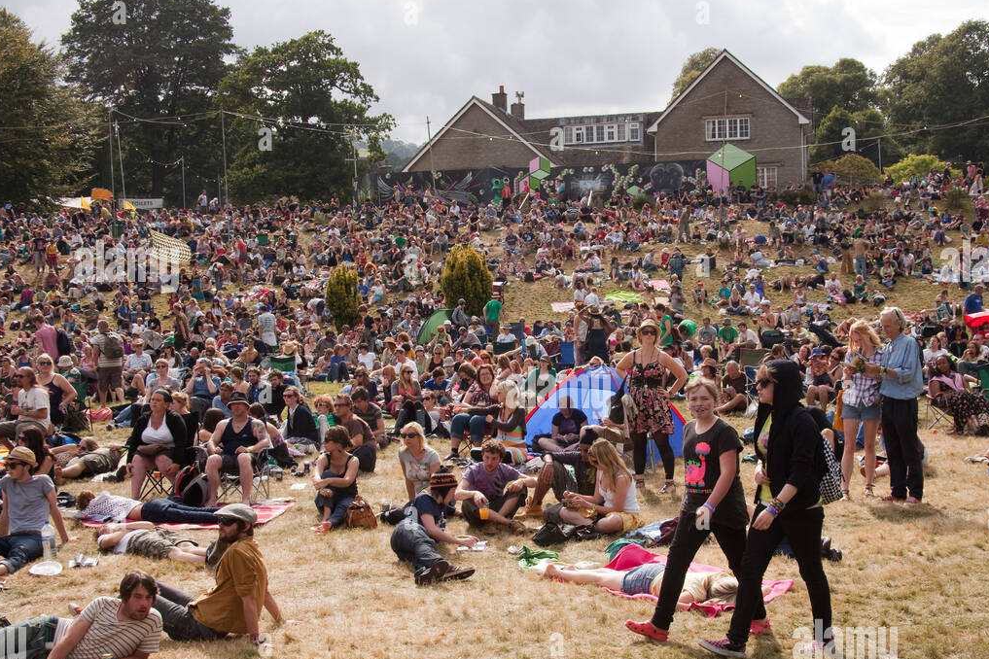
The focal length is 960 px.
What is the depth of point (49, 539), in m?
8.66
